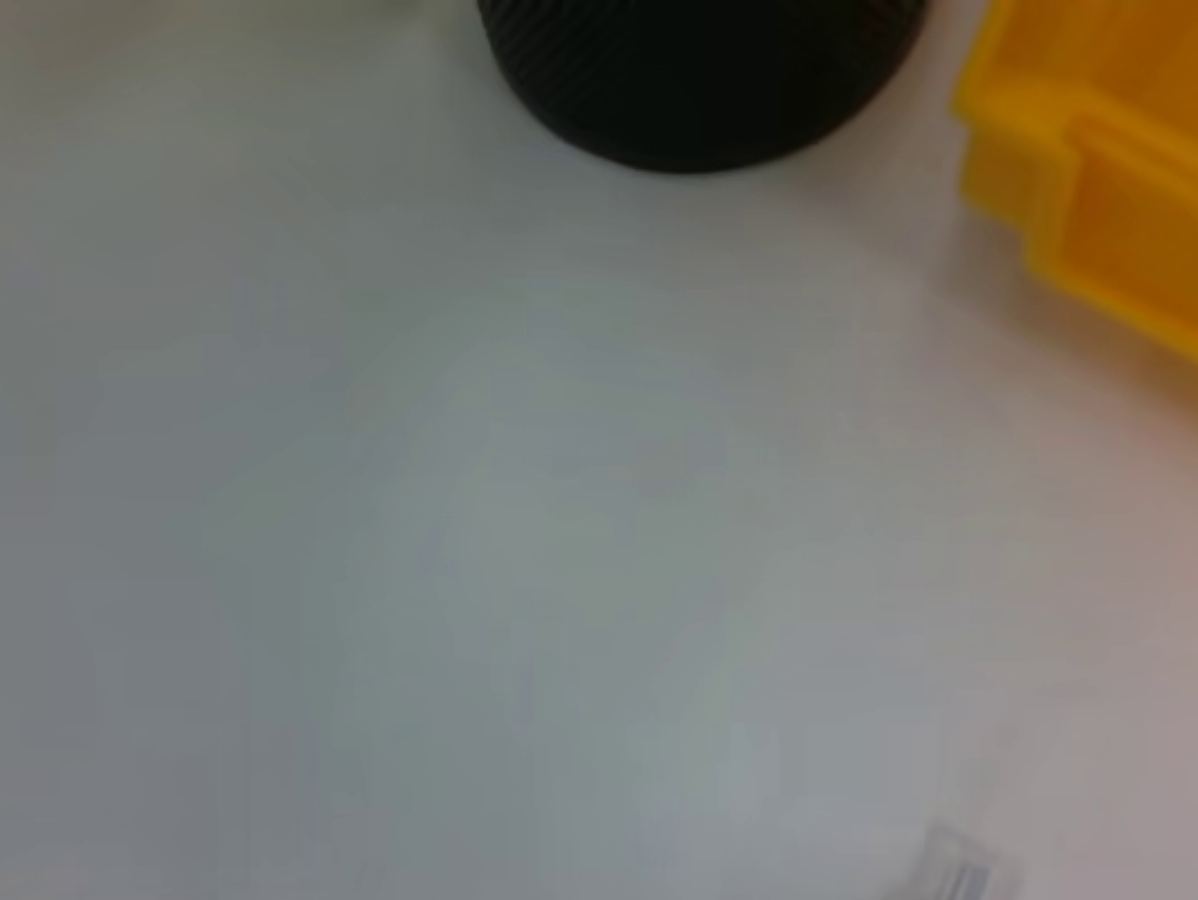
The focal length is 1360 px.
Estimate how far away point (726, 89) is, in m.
0.211
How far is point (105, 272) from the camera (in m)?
0.253
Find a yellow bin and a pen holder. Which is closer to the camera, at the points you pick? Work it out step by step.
Yellow bin: at (1101, 182), depth ≈ 16.8 cm
Pen holder: at (695, 80), depth ≈ 20.8 cm
Comparison: 16.8 < 20.8
Closer: yellow bin
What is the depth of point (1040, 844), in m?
0.201
